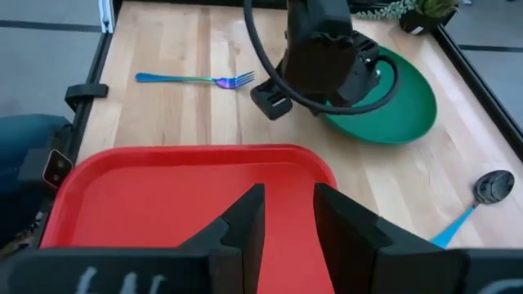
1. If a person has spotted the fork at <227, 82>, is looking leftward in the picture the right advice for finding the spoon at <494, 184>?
No
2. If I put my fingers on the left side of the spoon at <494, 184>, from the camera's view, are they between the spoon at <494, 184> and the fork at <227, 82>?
Yes
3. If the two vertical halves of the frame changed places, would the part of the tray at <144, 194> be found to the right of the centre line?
Yes
